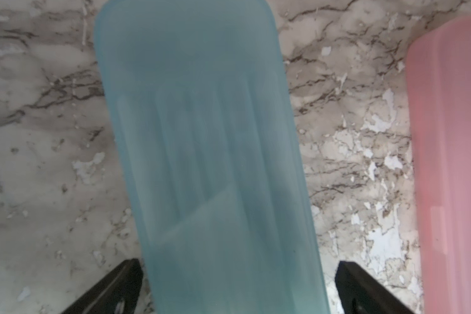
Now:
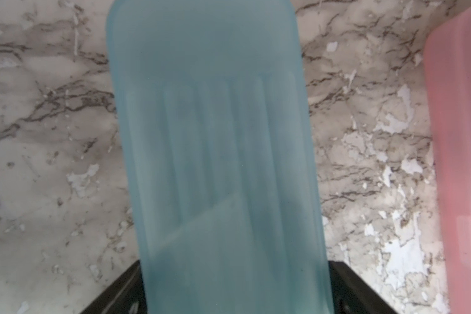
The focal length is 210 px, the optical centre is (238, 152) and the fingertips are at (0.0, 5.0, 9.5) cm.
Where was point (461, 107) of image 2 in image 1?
[436, 112]
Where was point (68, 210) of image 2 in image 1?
[72, 197]
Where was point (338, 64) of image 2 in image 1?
[331, 67]
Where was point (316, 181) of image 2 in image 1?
[304, 176]
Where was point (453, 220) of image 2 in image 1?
[427, 211]
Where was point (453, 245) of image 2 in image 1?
[426, 233]
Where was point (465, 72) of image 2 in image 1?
[439, 79]
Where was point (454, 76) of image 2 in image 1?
[430, 83]
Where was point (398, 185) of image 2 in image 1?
[381, 179]
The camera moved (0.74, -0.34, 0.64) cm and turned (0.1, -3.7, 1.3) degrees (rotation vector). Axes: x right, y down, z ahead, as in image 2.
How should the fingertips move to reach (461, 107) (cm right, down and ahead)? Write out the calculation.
In image 1: (436, 112)
Lens distortion: small
Corrected for the turn = (436, 112) rotated by (-0.1, 3.7, -1.3) degrees = (462, 105)
Shift in y = 105 - 107 = -2 px, too small to triangulate
Estimated depth ≈ 10.2 cm
Right of the camera ≈ 10.9 cm
Down from the camera ≈ -2.0 cm
From the fingertips = (right, down, depth) - fingertips = (10.9, -2.0, 10.2) - (0.0, 5.0, 9.5) = (10.9, -7.0, 0.7) cm
Between the fingers? no
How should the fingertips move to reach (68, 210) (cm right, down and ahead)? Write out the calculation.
In image 1: (72, 197)
Lens distortion: small
Corrected for the turn = (72, 197) rotated by (-0.1, 3.7, -1.3) degrees = (94, 199)
Shift in x = 94 - 68 = 26 px
Pixels from centre = 94 - 238 = -144 px
Depth = (focal length × move right - pixels from centre × move ahead) / shift = (210 × 0.74 - (-144) × 0.64) / 26 = (155.4 - (-92.16)) / 26 = 247.56 / 26 = 9.5 cm
Right of the camera = (x - centre x) × depth / focal length = (68 - 238) × 9.5 / 210 = -7.7 cm
Down from the camera = (y - centre y) × depth / focal length = (210 - 152) × 9.5 / 210 = 2.6 cm
From the fingertips = (right, down, depth) - fingertips = (-7.7, 2.6, 9.5) - (0.0, 5.0, 9.5) = (-7.7, -2.4, 0.0) cm
Between the fingers? no
